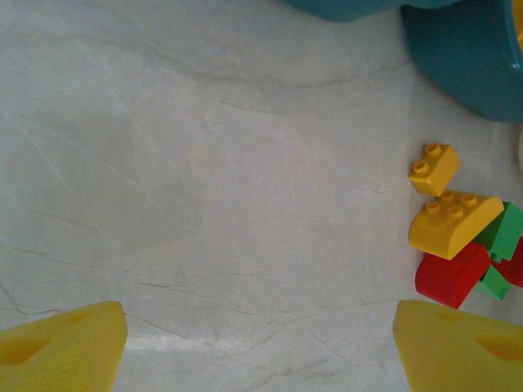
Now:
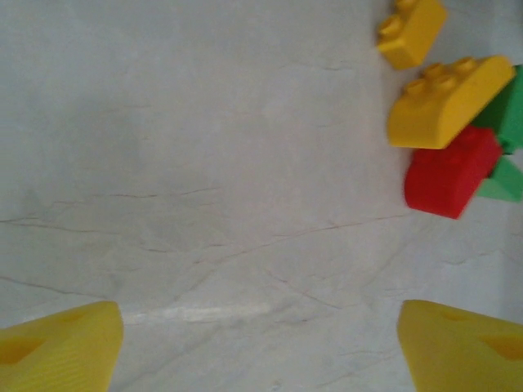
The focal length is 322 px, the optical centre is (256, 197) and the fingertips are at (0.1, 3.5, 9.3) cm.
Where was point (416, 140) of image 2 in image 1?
[431, 248]
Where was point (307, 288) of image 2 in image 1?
[338, 349]
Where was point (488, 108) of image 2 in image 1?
[484, 231]
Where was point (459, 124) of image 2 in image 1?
[463, 243]
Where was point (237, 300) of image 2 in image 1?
[290, 353]
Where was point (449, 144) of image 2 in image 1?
[454, 256]
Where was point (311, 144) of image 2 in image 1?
[357, 244]
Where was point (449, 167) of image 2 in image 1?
[453, 271]
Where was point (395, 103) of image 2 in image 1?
[417, 216]
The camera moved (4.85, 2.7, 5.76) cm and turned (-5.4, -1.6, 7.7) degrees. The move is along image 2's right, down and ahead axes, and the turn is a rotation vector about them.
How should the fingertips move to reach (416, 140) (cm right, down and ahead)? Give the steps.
In image 1: (431, 248)
Lens distortion: small
Without the rotation = (431, 248) rotated by (5.4, 1.6, -7.7) degrees = (445, 193)
Disparity in y = 193 − 140 = 53 px
Pixels from centre = 193 − 197 = -4 px
Depth = (focal length × move down − pixels from centre × move ahead) ÷ disparity = (322 × 2.7 − (-4) × 5.76) ÷ 53 = (869.4 − (-23.04)) ÷ 53 = 892.44 ÷ 53 = 16.8 cm
Right of the camera = (x − centre x) × depth ÷ focal length = (416 − 256) × 16.8 ÷ 322 = 8.3 cm
Down from the camera = (y − centre y) × depth ÷ focal length = (140 − 197) × 16.8 ÷ 322 = -3.0 cm
From the fingertips = (right, down, depth) − fingertips = (8.3, -3.0, 16.8) − (0.1, 3.5, 9.3) = (8.2, -6.5, 7.5) cm
Would closing now pinch that exact spot? no
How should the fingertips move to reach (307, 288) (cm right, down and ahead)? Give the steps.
In image 1: (338, 349)
Lens distortion: small
Without the rotation = (338, 349) rotated by (5.4, 1.6, -7.7) degrees = (362, 302)
Disparity in x = 362 − 307 = 55 px
Pixels from centre = 362 − 256 = 106 px
Depth = (focal length × move right − pixels from centre × move ahead) ÷ disparity = (322 × 4.85 − 106 × 5.76) ÷ 55 = (1561.7 − 610.56) ÷ 55 = 951.14 ÷ 55 = 17.3 cm
Right of the camera = (x − centre x) × depth ÷ focal length = (307 − 256) × 17.3 ÷ 322 = 2.7 cm
Down from the camera = (y − centre y) × depth ÷ focal length = (288 − 197) × 17.3 ÷ 322 = 4.9 cm
From the fingertips = (right, down, depth) − fingertips = (2.7, 4.9, 17.3) − (0.1, 3.5, 9.3) = (2.6, 1.4, 8.0) cm
Would closing now pinch that exact spot? no
